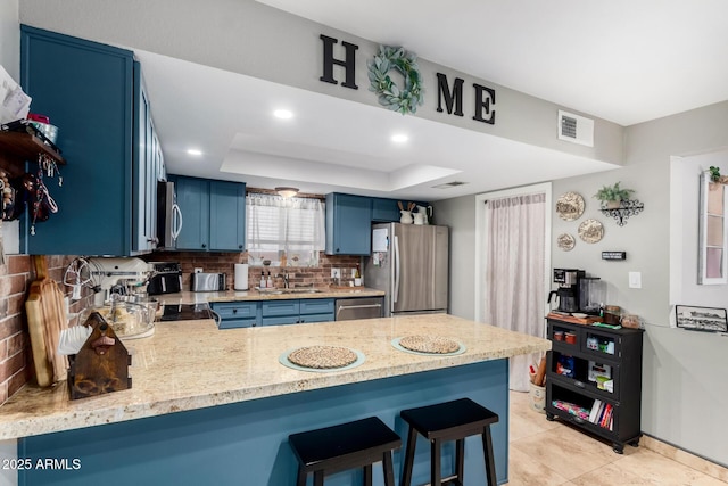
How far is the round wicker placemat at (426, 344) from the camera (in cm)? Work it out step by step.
Endpoints: (398, 342), (460, 347)
Real size ≈ 32.8 cm
Size in the image = √((460 − 398)² + (347 − 342)²) = 62 px
Focal length ≈ 360 px
Distance from the camera = focal length × real size / size in the image = 360 × 32.8 / 62 = 190.5 cm
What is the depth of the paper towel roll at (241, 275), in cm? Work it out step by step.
Endpoints: (241, 263), (241, 291)
Real size ≈ 33.0 cm
Size in the image = 291 − 263 = 28 px
Distance from the camera = focal length × real size / size in the image = 360 × 33.0 / 28 = 424.3 cm
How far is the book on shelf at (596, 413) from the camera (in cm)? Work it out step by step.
Endpoints: (599, 400), (591, 422)
Real size ≈ 19.7 cm
Size in the image = √((599 − 591)² + (422 − 400)²) = 23 px
Distance from the camera = focal length × real size / size in the image = 360 × 19.7 / 23 = 308.3 cm
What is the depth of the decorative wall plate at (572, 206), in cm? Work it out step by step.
Endpoints: (555, 206), (585, 206)
Real size ≈ 29.0 cm
Size in the image = 585 − 555 = 30 px
Distance from the camera = focal length × real size / size in the image = 360 × 29.0 / 30 = 348.0 cm
